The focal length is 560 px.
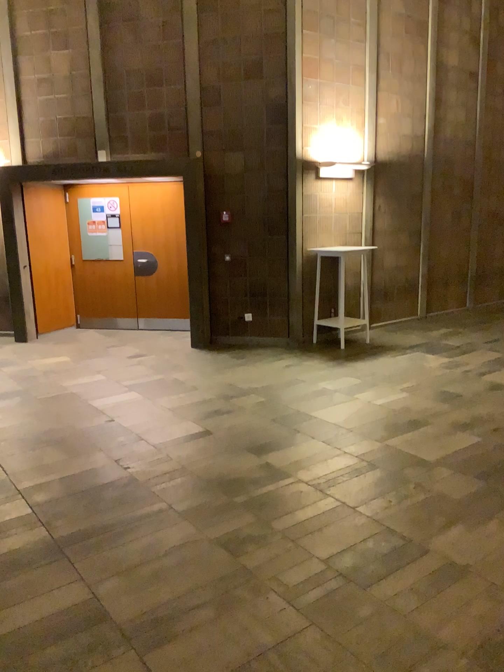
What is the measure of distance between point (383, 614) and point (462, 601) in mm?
336

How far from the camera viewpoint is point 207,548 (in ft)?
8.64

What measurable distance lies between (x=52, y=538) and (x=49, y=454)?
42.3 inches

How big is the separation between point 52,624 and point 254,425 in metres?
2.27

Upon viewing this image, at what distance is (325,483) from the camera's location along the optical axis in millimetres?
3275

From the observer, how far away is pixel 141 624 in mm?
2152

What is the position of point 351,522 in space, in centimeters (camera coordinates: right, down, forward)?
(51, 98, 284)

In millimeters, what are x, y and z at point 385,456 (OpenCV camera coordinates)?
(872, 828, 3609)

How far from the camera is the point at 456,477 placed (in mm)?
3295

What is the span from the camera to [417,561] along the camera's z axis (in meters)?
2.50

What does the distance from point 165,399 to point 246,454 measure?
1369 millimetres

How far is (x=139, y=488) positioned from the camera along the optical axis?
325cm

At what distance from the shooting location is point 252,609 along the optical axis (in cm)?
223

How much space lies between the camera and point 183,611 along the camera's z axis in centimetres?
222

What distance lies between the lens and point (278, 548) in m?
2.62

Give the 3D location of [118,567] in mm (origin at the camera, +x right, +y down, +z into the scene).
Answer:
(-595, 1069, 2504)
